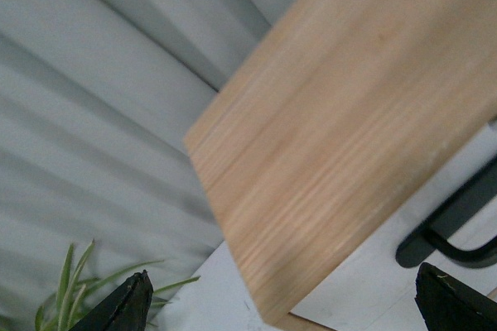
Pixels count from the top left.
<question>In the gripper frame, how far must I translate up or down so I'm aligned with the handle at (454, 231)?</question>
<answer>down: 3.7 cm</answer>
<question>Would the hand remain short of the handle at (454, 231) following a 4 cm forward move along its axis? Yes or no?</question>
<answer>yes</answer>
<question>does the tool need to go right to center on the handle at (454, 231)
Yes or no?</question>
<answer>yes</answer>
